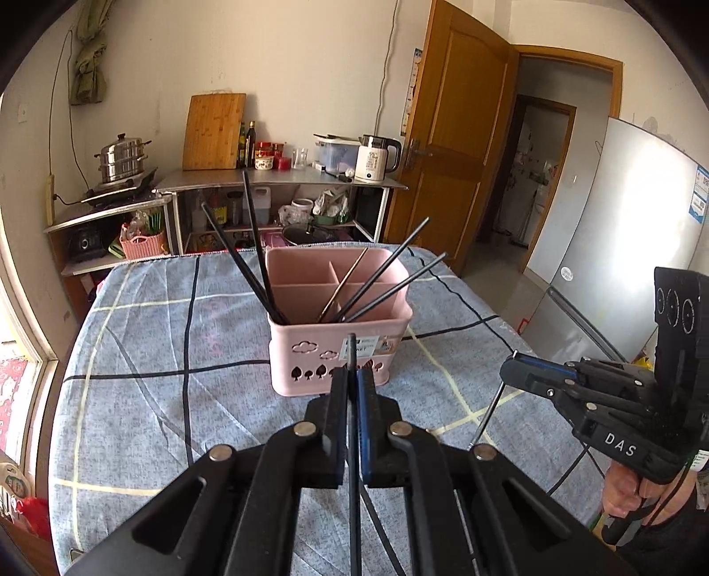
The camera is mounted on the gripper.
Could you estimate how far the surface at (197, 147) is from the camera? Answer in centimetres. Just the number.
109.8
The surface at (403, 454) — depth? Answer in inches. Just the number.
2.8
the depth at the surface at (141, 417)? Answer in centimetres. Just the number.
22.4
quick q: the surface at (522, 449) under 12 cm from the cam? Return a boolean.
false
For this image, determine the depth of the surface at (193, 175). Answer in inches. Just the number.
41.8
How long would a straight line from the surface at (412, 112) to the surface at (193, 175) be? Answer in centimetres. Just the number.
116.6
